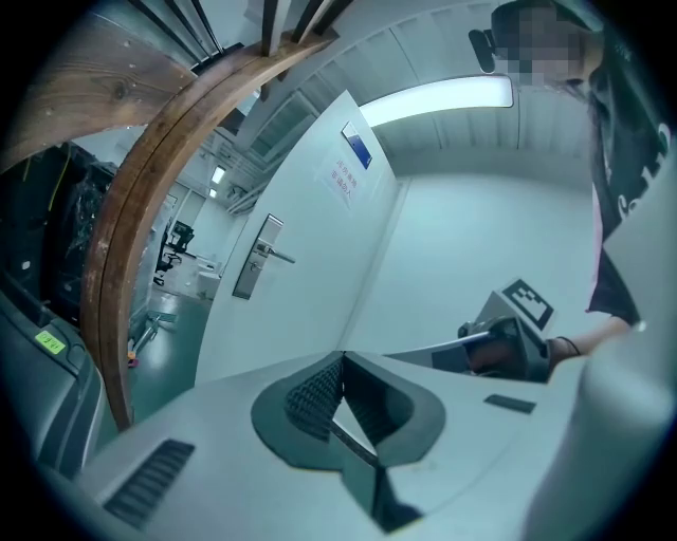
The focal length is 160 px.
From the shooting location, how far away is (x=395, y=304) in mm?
1020

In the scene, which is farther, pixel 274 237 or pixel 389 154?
pixel 389 154

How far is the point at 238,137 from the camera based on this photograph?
5.385ft

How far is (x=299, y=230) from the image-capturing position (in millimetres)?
685

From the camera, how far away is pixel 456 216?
0.94m

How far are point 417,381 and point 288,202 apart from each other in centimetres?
68.9

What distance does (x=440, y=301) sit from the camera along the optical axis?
87.2cm

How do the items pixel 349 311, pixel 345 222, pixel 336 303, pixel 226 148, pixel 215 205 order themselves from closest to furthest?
pixel 345 222 → pixel 336 303 → pixel 349 311 → pixel 226 148 → pixel 215 205

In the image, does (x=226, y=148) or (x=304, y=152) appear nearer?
(x=304, y=152)

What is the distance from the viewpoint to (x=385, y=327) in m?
1.01

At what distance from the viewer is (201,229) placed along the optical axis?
3.86 meters

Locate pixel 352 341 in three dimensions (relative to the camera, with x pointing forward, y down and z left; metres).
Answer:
(1.094, 0.510, -0.090)

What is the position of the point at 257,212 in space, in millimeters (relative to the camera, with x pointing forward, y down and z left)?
(530, -216, 304)

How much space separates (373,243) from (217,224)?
5.28 metres

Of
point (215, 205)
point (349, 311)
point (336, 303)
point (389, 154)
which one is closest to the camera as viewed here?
point (336, 303)

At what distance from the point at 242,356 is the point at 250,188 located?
13.637ft

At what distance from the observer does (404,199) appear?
1204mm

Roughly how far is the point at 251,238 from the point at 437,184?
4.477 ft

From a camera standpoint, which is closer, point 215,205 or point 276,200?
point 276,200

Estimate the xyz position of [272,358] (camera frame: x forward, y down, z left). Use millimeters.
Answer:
(724, 450, 349)

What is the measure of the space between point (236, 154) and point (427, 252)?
11.613 ft

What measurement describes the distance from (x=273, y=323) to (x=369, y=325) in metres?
0.65

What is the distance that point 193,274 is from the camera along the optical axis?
125.98 inches
